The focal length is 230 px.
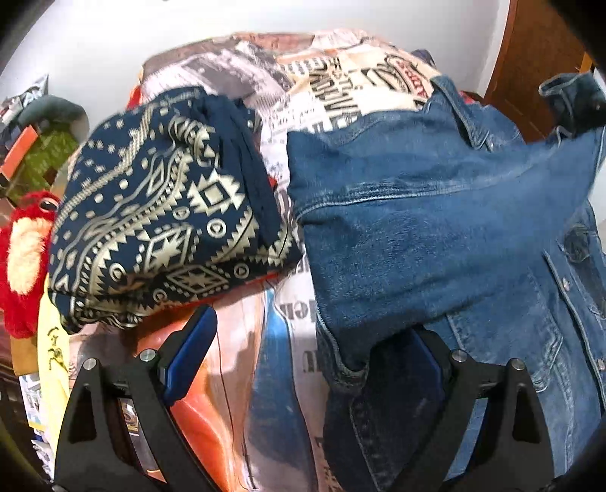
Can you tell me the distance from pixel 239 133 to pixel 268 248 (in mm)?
97

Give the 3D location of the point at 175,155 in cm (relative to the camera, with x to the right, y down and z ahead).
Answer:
(-9.4, -6.6, 14.3)

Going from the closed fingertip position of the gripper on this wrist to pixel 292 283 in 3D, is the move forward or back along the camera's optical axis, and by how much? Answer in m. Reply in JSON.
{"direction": "forward", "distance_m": 0.039}

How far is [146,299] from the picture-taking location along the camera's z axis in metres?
0.142

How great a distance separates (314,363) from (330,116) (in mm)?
251

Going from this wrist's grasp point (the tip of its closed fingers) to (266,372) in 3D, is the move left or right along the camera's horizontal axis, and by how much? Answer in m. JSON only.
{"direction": "left", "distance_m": 0.025}

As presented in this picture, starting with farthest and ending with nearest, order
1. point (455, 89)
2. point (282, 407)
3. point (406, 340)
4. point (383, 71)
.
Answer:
point (383, 71), point (455, 89), point (282, 407), point (406, 340)

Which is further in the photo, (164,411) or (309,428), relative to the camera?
(309,428)

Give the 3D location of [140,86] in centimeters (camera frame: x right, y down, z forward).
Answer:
(-30.4, -29.5, 27.4)

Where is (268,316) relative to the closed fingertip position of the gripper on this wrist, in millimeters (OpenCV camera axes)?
(-26, 18, 35)

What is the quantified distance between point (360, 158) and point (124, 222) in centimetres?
17.9

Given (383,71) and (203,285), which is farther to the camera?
(383,71)

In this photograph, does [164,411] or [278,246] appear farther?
[278,246]

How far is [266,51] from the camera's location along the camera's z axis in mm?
358

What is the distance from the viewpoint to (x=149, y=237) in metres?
0.112

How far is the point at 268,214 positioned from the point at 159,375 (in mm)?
134

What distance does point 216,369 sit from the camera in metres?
0.163

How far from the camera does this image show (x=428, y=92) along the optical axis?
1.076 feet

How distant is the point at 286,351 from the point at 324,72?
0.425 meters

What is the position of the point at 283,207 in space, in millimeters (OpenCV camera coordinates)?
(-20, -38, 233)

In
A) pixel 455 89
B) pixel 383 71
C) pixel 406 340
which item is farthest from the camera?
pixel 383 71

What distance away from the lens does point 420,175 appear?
16.0cm

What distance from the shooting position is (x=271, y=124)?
0.263 meters

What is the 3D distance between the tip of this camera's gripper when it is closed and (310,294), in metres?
0.029

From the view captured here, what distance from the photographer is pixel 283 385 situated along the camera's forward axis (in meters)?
0.130

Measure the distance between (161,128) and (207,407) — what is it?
0.231 metres

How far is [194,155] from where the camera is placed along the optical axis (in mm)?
143
